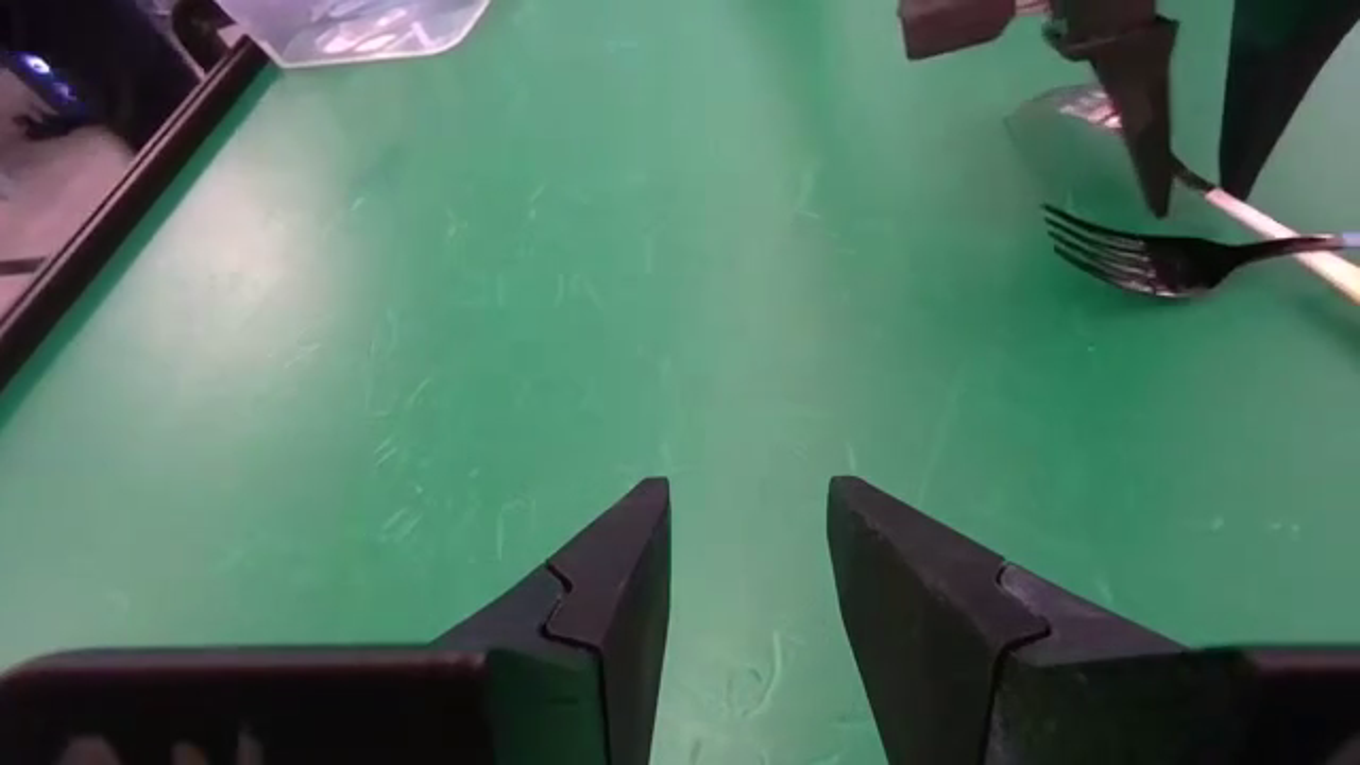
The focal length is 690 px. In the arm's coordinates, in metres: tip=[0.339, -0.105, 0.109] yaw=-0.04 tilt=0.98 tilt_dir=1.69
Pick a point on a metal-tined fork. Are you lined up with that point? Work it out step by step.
Metal-tined fork: at (1169, 266)
Where the gripper would land if lowered straight down: (811, 676)
Offset right in the image ~ 0.137 m
Offset up in the image ~ 0.126 m
Image right, in the arm's axes = (cos(yaw), sin(yaw)) = (cos(-0.04), sin(-0.04)) = (0.999, -0.040)
Image up, in the arm's axes = (-sin(yaw), cos(yaw)) = (0.040, 0.999)
Move = offset right * image right + offset up * image up = 0.137 * (0.999, -0.040) + 0.126 * (0.040, 0.999) = (0.142, 0.120) m
Goal = tip + move = (0.339, -0.105) + (0.142, 0.120) = (0.481, 0.015) m
Distance to move = sqrt(0.142**2 + 0.120**2) = 0.186 m
Lined up (within 0.02 m)? 0.186 >= 0.02, so no
